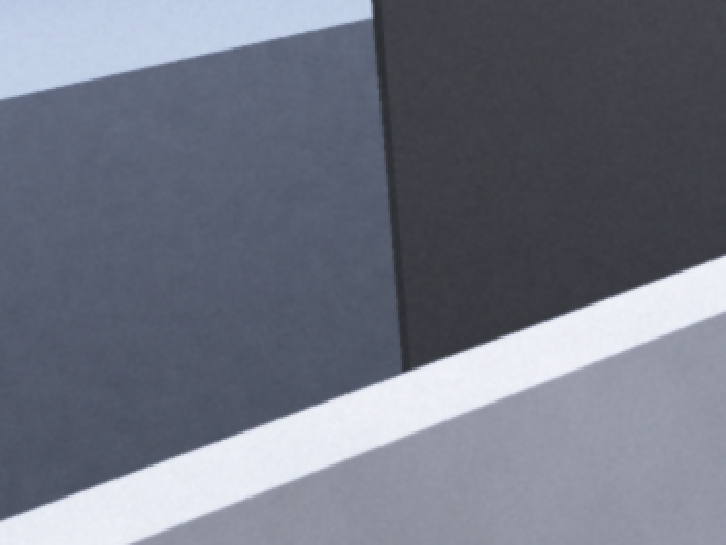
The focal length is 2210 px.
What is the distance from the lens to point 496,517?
0.32 m

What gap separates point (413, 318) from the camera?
1.06 meters

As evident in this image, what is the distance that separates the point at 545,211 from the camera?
109.0 centimetres

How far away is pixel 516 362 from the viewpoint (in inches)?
13.06

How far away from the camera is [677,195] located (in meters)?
1.13

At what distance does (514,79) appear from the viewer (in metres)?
1.06
